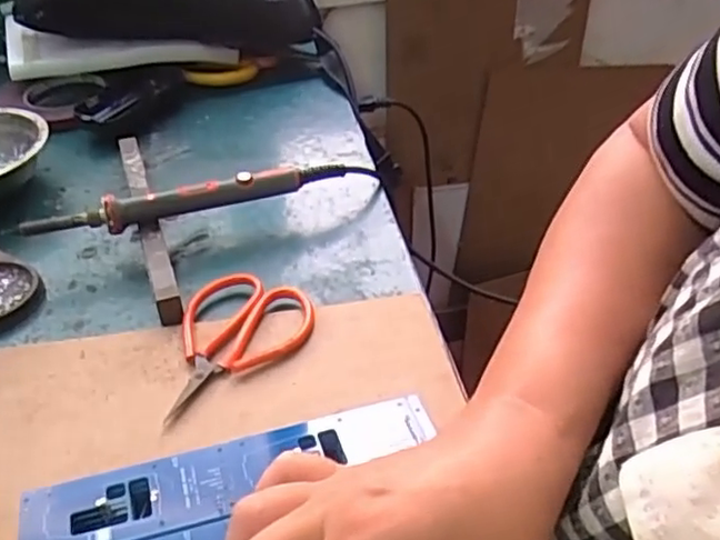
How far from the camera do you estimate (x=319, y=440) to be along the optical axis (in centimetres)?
32.4

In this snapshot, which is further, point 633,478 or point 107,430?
point 107,430

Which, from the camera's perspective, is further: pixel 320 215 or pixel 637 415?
pixel 320 215

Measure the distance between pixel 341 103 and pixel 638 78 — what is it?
0.453 metres

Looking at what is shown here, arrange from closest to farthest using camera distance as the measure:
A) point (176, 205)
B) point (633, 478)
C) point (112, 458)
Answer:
point (633, 478) < point (112, 458) < point (176, 205)

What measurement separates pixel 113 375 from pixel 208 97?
341 millimetres

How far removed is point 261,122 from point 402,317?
10.71 inches

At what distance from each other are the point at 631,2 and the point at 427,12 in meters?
0.234

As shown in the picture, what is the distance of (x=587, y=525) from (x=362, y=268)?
0.242m

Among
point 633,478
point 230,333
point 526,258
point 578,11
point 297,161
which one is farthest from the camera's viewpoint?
point 526,258

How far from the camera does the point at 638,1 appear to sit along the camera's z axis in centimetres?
83.6

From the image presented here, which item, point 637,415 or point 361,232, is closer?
point 637,415

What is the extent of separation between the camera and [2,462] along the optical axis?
13.02 inches

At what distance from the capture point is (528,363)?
0.905 feet

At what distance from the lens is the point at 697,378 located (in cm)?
21.8

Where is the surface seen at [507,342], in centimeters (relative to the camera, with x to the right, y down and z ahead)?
(6.1, 3.2, 29.9)

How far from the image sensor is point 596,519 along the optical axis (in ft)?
0.780

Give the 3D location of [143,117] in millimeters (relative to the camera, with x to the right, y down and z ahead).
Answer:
(-195, -135, 608)

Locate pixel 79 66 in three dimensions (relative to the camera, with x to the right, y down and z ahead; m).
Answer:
(-0.253, -0.182, 0.609)

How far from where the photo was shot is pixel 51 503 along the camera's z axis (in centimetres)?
29.0

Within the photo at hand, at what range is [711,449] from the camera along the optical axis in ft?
0.655

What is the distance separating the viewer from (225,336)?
0.397 metres

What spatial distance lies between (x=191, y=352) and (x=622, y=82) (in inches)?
27.93
